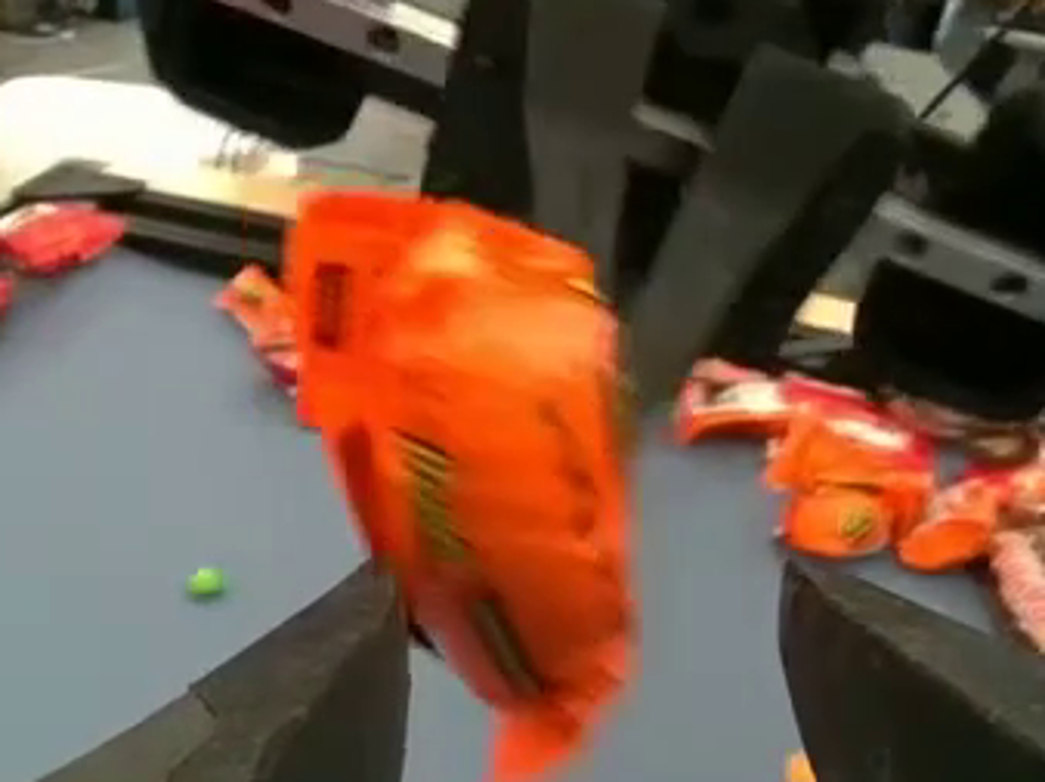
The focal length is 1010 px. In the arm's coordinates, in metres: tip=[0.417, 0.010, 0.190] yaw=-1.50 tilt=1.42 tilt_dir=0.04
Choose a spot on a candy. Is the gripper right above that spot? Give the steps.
Candy: pixel (465, 486)
Where the gripper would land: (595, 622)
Gap right in the image ≈ -0.016 m
Gap up in the image ≈ -0.002 m
Image right, in the arm's axes = (cos(yaw), sin(yaw)) = (cos(-1.50), sin(-1.50)) = (0.071, -0.997)
Image up, in the arm's axes = (-sin(yaw), cos(yaw)) = (0.997, 0.071)
Move = gap right * image right + gap up * image up = -0.016 * (0.071, -0.997) + (-0.002) * (0.997, 0.071) = (-0.003, 0.016) m
New position = tip + move = (0.417, 0.010) + (-0.003, 0.016) = (0.414, 0.026) m
Distance to move = sqrt((-0.003)^2 + 0.016^2) = 0.016 m
Lined up (within 0.02 m)? 0.016 < 0.02, so yes
